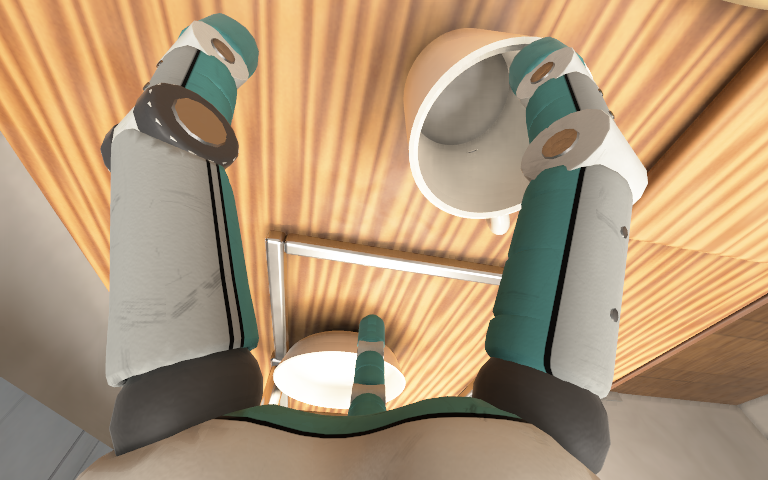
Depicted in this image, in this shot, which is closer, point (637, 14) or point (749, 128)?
point (637, 14)

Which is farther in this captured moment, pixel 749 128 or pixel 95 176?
pixel 95 176

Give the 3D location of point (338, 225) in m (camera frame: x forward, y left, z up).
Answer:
(0.273, 0.045, 0.014)

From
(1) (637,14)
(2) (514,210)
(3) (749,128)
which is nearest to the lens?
(2) (514,210)

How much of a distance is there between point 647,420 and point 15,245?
4191 mm

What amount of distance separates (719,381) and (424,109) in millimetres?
4100

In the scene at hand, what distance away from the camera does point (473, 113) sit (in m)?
0.199

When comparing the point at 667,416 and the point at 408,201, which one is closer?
the point at 408,201

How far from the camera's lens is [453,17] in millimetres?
169

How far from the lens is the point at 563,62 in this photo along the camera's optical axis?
0.072 m

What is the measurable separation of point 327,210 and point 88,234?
0.250 m

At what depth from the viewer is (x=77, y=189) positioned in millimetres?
248

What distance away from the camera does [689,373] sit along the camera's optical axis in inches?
95.16

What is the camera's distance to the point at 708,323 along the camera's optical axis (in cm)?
37.9

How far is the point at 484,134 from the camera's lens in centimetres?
20.6

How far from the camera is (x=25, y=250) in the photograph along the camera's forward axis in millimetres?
760

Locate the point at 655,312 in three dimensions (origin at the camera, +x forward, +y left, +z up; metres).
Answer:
(0.363, -0.357, -0.095)

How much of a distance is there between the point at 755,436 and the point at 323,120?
15.696ft

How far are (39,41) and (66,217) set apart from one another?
164 mm

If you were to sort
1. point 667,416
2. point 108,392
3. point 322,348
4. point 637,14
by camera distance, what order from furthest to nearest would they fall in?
point 667,416 → point 108,392 → point 322,348 → point 637,14

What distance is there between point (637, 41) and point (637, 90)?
3.3cm

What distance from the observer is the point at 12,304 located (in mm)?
751

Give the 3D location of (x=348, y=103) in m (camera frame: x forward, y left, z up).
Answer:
(0.201, 0.026, 0.099)
